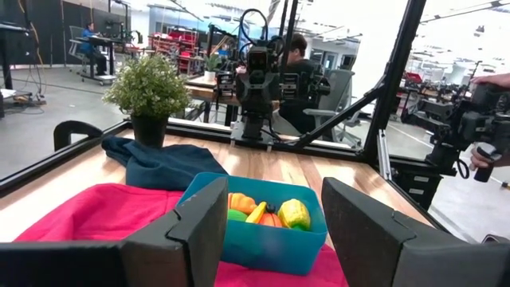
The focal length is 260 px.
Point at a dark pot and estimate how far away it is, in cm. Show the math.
Pixel: (149, 127)
Edges: (134, 130), (164, 132)
Apparent span = √((164 - 134)² + (132 - 130)²) = 30 px
Real span ≈ 6.9 cm
Depth = focal length × real span / apparent span = 260 × 6.9 / 30 = 59.8 cm
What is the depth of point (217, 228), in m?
0.084
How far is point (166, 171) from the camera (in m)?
0.478
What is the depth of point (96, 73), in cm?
503.0
